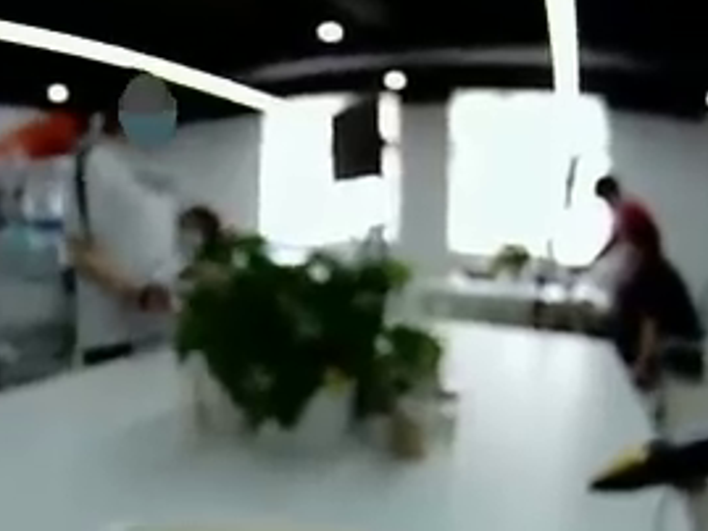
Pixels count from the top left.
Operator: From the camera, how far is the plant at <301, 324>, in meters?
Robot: 0.674
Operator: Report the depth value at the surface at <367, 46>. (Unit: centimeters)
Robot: 492.6
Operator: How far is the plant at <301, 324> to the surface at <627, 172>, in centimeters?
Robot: 513.6
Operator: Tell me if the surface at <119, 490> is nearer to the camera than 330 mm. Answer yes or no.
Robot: No
